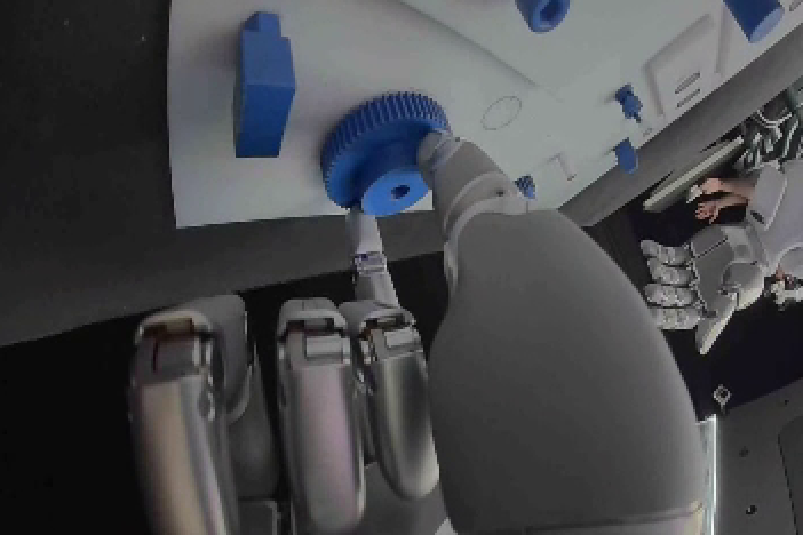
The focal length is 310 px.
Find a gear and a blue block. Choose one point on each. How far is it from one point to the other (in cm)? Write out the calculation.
Gear: at (380, 149), depth: about 12.1 cm
Blue block: at (259, 81), depth: about 5.7 cm
Offset across the image: about 1.7 cm
Depth offset = 12.1 - 5.7 = 6.4 cm
Straight-line distance = sqrt(offset across the image^2 + depth offset^2) = sqrt(1.7^2 + 6.4^2) = 6.6 cm
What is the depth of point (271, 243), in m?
0.167
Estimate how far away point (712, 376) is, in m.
2.223
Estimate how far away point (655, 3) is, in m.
0.102
